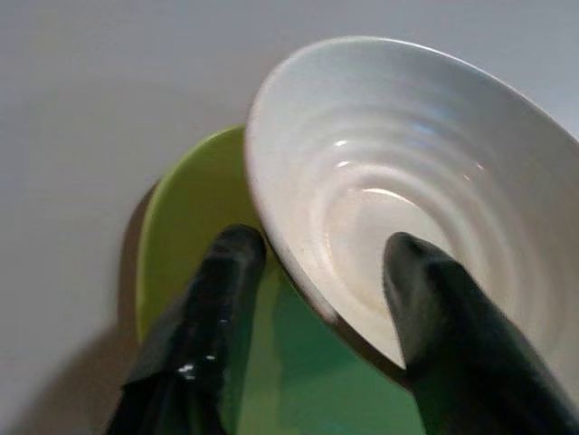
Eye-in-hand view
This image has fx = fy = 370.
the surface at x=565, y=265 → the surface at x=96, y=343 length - 182 millimetres
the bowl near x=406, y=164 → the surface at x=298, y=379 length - 114 millimetres
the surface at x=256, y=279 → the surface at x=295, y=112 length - 81 millimetres
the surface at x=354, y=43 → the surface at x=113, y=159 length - 107 millimetres
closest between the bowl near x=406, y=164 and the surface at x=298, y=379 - the surface at x=298, y=379
